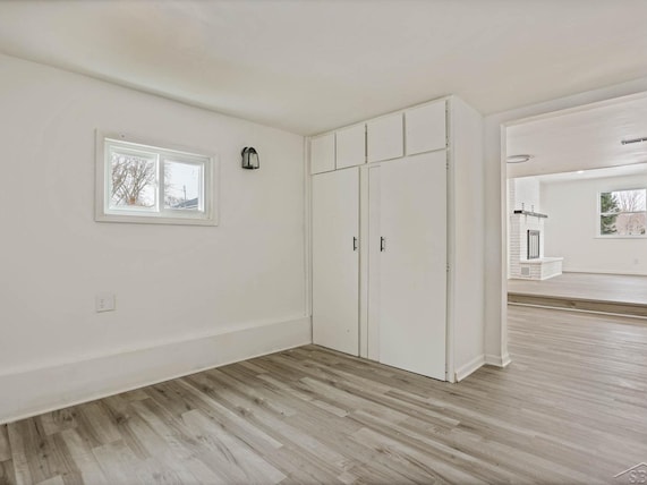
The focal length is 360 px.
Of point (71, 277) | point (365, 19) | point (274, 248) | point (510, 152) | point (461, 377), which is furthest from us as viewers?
point (510, 152)

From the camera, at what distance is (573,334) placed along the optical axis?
4495 mm

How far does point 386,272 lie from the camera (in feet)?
11.4

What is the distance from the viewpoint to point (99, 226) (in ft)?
8.88

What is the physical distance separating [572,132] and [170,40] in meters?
4.47

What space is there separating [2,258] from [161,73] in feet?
5.33

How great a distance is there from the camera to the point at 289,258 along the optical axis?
4068 millimetres

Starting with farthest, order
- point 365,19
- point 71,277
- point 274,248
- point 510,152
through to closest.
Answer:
point 510,152 > point 274,248 > point 71,277 > point 365,19

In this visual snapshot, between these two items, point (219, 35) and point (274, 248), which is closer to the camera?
point (219, 35)

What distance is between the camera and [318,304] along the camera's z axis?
4136mm

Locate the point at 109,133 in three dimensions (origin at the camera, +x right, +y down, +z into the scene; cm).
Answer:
(-163, -83, 274)

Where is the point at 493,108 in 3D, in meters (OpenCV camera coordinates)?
(1.54, -1.22, 3.34)

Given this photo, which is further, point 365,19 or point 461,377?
point 461,377

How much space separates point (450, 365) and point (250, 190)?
245cm

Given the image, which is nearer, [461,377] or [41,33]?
[41,33]

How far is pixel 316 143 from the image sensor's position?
13.6 feet

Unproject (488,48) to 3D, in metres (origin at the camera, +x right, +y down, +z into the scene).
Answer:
(1.04, -1.22, 2.31)

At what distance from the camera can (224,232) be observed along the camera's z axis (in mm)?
3482

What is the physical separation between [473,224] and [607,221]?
9271mm

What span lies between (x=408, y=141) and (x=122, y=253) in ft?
8.42

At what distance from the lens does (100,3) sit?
1.83 m

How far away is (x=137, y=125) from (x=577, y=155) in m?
6.00

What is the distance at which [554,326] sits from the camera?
491 centimetres
